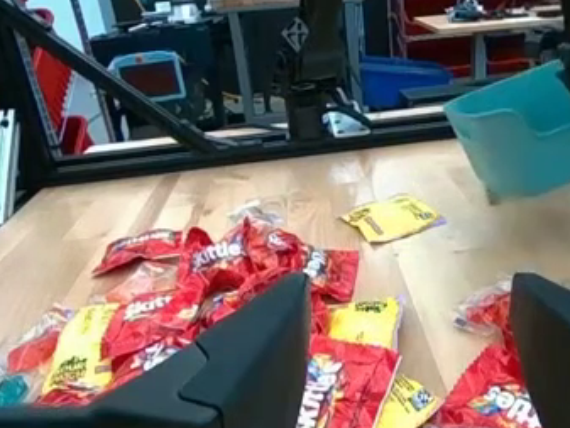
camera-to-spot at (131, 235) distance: 0.580 metres
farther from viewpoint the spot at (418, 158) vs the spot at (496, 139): the spot at (418, 158)
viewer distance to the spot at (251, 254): 0.469 metres
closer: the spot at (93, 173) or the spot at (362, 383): the spot at (362, 383)
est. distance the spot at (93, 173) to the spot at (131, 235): 0.224 metres
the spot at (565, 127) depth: 0.381 metres
